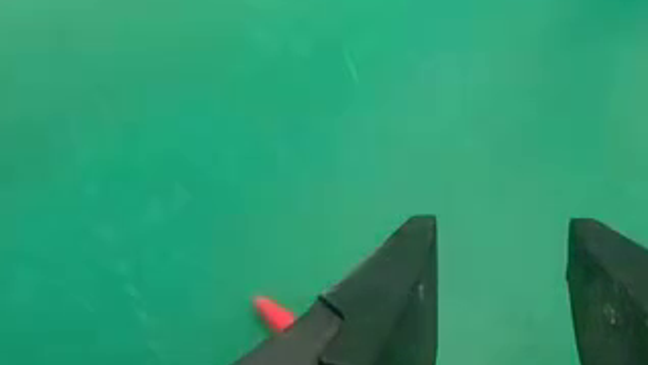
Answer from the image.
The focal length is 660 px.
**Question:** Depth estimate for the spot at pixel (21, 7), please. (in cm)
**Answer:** Approximately 23.0 cm

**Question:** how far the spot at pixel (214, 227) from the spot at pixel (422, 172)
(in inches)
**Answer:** Approximately 2.7 in

